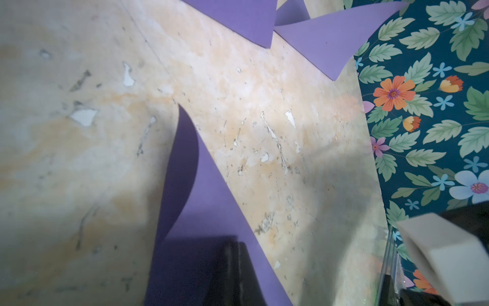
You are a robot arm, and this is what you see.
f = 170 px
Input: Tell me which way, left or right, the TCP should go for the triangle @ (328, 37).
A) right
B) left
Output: A
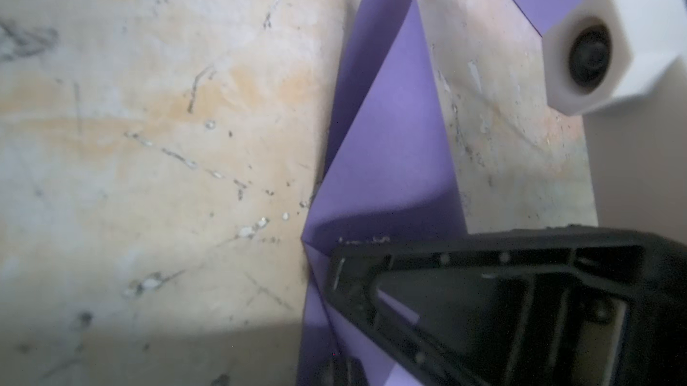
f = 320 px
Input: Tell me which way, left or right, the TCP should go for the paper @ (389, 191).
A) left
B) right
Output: B
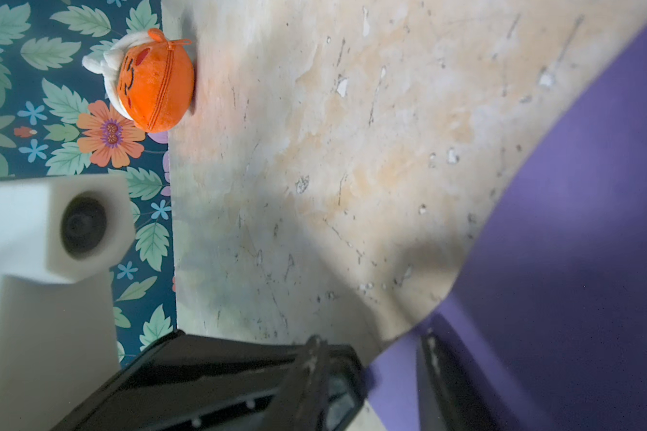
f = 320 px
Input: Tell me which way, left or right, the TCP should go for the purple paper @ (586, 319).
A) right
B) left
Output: A
